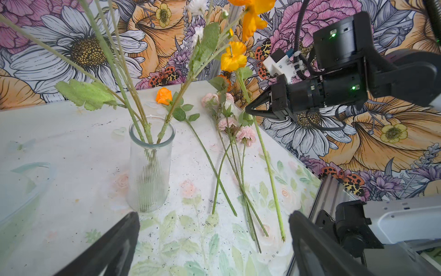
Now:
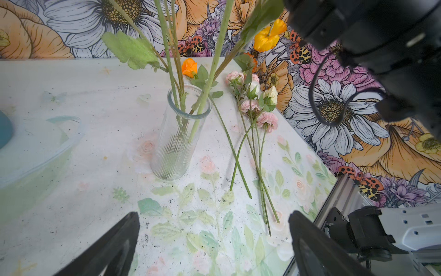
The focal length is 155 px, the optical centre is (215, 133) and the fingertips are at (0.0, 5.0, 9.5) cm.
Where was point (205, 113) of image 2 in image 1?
[167, 141]
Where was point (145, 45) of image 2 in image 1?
[100, 88]
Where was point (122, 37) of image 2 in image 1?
[75, 84]
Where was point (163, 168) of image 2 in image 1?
[139, 200]
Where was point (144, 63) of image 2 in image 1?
[100, 104]
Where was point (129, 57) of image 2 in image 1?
[85, 100]
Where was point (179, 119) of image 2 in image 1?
[146, 150]
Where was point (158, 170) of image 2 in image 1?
[135, 204]
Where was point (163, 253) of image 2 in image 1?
out of view
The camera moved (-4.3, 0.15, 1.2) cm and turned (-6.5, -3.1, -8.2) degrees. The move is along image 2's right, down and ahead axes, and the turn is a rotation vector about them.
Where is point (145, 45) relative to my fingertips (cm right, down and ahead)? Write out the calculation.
In image 1: (100, 88)
Lens distortion: small
Corrected for the turn = (100, 88) rotated by (6.5, 3.1, 8.2) degrees = (116, 55)
Shift in x = 116 - 145 = -29 px
Pixels from centre = 116 - 215 = -99 px
Depth = (focal length * move right - pixels from centre * move ahead) / shift = (155 * (-4.3) - (-99) * 1.2) / (-29) = (-666.5 - (-118.8)) / (-29) = -547.7 / (-29) = 18.9 cm
Right of the camera ~ -8.6 cm
Down from the camera ~ -10.0 cm
Offset = (right, down, depth) - fingertips = (-8.6, -10.0, 18.9) - (0.0, 5.0, 9.5) = (-8.6, -15.0, 9.4) cm
Would closing now pinch that exact spot? no
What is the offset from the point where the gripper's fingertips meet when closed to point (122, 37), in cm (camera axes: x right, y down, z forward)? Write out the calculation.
In image 1: (75, 84)
Lens distortion: small
Corrected for the turn = (75, 84) rotated by (6.5, 3.1, 8.2) degrees = (93, 47)
Shift in x = 93 - 122 = -29 px
Pixels from centre = 93 - 215 = -122 px
Depth = (focal length * move right - pixels from centre * move ahead) / shift = (155 * (-4.3) - (-122) * 1.2) / (-29) = (-666.5 - (-146.4)) / (-29) = -520.1 / (-29) = 17.9 cm
Right of the camera ~ -10.8 cm
Down from the camera ~ -10.4 cm
Offset = (right, down, depth) - fingertips = (-10.8, -10.4, 17.9) - (0.0, 5.0, 9.5) = (-10.8, -15.4, 8.4) cm
Would closing now pinch that exact spot? no
